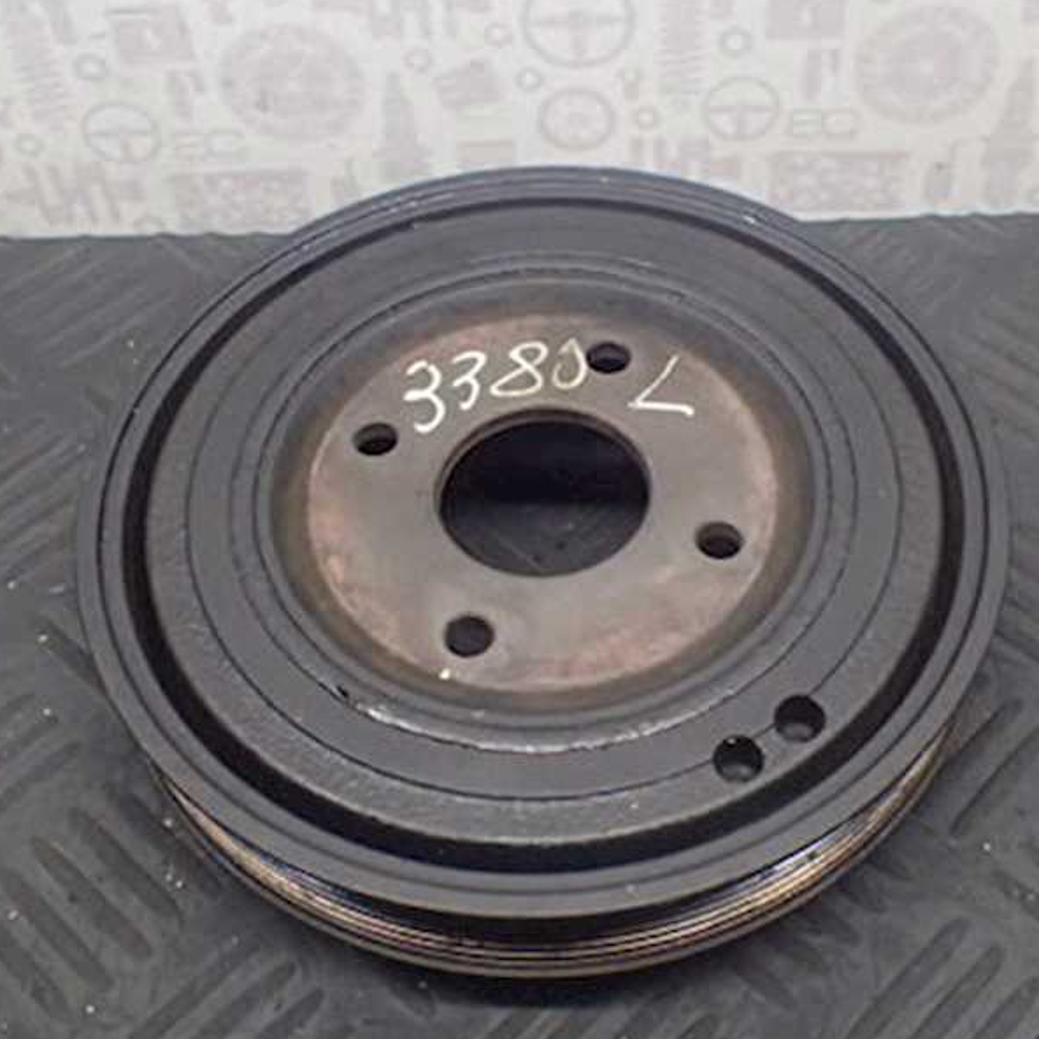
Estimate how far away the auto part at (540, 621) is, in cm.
27.8
